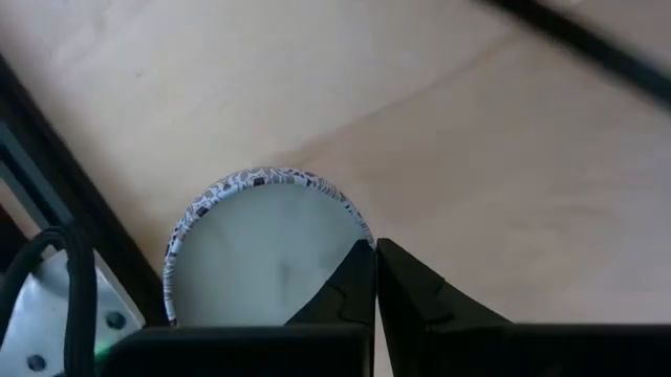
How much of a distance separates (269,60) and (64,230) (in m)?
0.116

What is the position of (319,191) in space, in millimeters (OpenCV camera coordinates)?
(-5, 0, 99)

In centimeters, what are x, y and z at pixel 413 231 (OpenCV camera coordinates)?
(3.5, 1.8, 15.6)

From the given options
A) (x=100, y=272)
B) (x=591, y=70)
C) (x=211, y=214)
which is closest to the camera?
(x=211, y=214)

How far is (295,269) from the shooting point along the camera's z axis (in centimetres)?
10.7

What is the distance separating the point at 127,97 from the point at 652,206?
23.6 centimetres

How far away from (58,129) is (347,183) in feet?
0.480

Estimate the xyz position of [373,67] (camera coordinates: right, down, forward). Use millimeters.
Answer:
(15, -52, 140)

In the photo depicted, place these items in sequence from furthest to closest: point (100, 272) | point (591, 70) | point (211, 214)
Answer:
point (100, 272)
point (591, 70)
point (211, 214)

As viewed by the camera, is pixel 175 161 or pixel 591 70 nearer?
pixel 591 70

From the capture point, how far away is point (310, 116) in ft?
0.489

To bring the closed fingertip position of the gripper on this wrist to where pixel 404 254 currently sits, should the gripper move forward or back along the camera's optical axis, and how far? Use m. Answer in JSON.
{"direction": "back", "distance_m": 0.018}

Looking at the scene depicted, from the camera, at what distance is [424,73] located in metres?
0.139

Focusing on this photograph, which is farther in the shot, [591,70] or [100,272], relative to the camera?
[100,272]

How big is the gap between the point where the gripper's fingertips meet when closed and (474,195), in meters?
0.065

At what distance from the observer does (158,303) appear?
16.8cm

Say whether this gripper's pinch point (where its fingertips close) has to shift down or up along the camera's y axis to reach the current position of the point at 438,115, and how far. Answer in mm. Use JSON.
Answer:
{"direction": "up", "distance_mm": 51}

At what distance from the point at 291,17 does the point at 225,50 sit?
0.032m

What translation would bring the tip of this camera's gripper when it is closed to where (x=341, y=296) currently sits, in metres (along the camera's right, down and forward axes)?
(-0.009, 0.002, -0.042)

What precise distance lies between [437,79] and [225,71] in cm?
9.1

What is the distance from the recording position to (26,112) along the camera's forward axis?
0.155 metres

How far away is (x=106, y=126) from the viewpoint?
0.163m

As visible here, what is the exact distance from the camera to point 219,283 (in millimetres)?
101

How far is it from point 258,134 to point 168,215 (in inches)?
2.55

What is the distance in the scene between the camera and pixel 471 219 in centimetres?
15.1

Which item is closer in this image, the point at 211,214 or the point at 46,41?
the point at 211,214

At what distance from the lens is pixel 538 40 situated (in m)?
0.130
